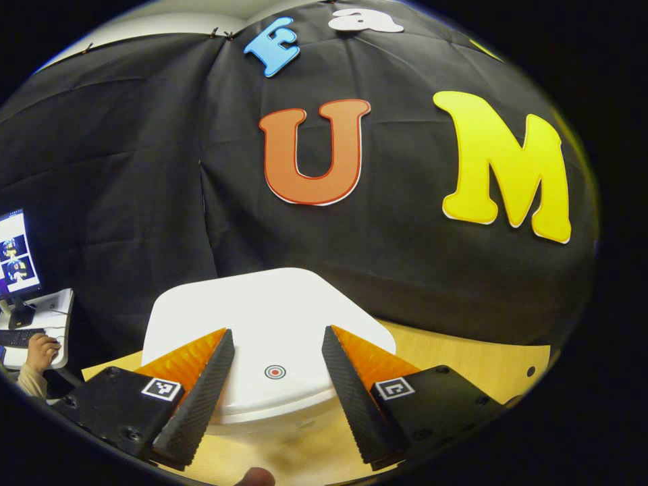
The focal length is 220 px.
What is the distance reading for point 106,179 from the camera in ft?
1.319

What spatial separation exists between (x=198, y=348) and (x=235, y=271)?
2.269 feet

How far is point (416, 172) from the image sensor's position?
0.379 meters

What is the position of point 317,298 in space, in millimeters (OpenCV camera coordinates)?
(-5, 63, 209)

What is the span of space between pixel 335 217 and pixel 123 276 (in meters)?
0.763

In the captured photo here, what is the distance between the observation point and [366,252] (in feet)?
1.560

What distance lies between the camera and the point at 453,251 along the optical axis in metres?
0.378

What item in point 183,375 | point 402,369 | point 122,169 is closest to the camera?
point 183,375

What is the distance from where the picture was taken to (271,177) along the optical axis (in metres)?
0.549

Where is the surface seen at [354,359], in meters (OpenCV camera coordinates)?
(0.020, 0.072, 0.103)

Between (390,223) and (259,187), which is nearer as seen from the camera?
(390,223)

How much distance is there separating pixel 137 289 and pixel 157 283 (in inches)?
3.61

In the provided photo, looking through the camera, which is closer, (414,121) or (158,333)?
(158,333)

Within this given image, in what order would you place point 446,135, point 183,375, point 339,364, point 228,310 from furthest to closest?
point 446,135 > point 228,310 > point 339,364 > point 183,375

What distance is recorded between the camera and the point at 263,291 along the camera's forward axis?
215 millimetres

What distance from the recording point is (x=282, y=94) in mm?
462

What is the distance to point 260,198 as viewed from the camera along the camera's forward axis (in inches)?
22.73

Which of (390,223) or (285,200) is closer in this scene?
(390,223)

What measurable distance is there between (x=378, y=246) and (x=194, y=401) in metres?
0.444

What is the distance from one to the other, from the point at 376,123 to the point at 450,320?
0.527m

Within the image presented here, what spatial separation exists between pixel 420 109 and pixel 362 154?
181mm

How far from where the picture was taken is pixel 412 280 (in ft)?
1.442

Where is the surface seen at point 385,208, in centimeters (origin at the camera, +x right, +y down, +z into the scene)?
(12.9, -8.0, 43.0)
